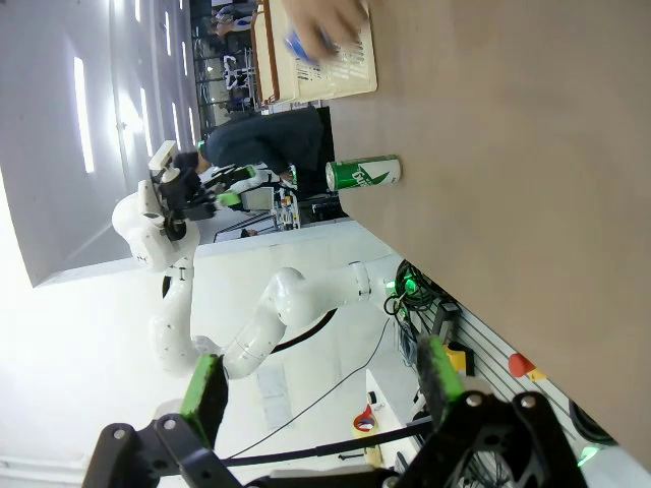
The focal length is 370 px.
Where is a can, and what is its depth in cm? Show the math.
Position in the image: (369, 172)
Endpoints: (326, 177), (400, 168)
Size in the image = √((400 − 326)² + (177 − 168)²) = 75 px
Actual size ≈ 13.7 cm
Distance from the camera = focal length × actual size ÷ size in the image = 370 × 13.7 ÷ 75 = 67.6 cm
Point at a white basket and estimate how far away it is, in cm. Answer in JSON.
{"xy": [288, 78], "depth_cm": 62.3}
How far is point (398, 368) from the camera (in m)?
1.199
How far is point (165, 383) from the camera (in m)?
2.035
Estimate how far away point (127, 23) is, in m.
3.454
